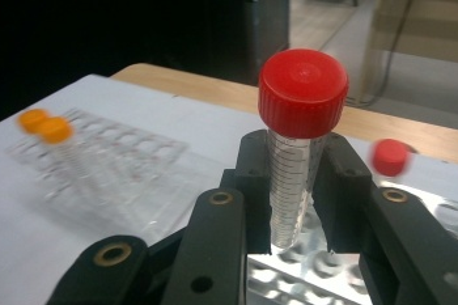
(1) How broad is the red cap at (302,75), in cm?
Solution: Approximately 1.9 centimeters
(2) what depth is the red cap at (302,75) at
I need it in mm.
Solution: Approximately 61 millimeters
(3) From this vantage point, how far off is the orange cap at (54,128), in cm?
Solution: Approximately 20.8 centimeters
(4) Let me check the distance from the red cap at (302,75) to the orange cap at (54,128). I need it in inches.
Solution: Approximately 8.7 inches
